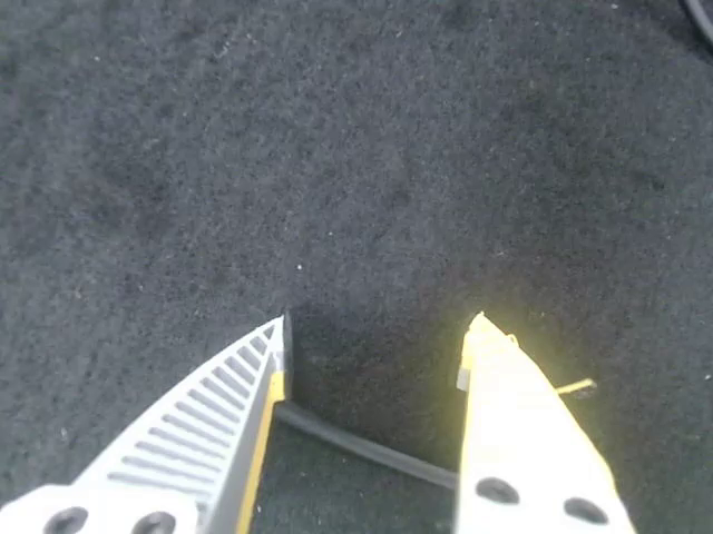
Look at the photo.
From the viewpoint of this photo, the spot at pixel (241, 23) is 116 millimeters away.
Seen from the camera, the spot at pixel (485, 478) lies at a depth of 76 millimeters.
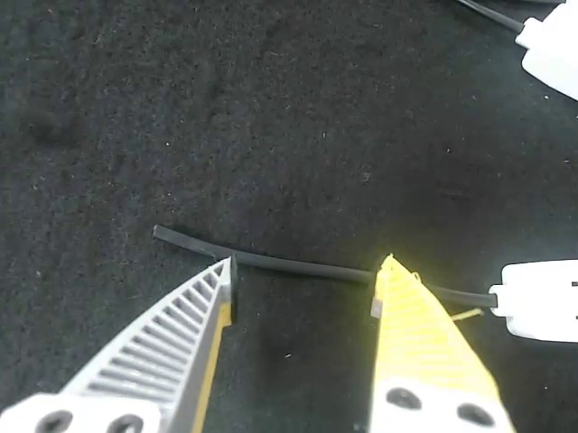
From the viewpoint of this photo, the spot at pixel (364, 314) is 156 millimeters away.
Seen from the camera, the spot at pixel (142, 185) lies at a depth of 158 millimeters.
